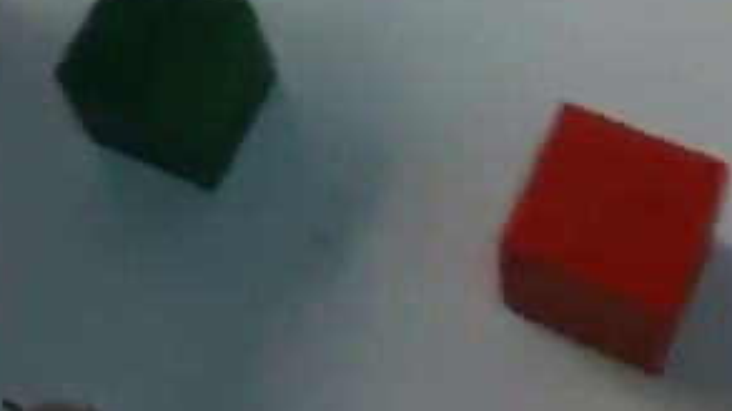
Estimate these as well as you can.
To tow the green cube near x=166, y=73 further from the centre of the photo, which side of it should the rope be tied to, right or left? left
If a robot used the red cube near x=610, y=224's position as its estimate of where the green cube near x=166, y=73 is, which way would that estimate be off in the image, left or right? right
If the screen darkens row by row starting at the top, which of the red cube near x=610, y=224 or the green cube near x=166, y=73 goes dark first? the green cube
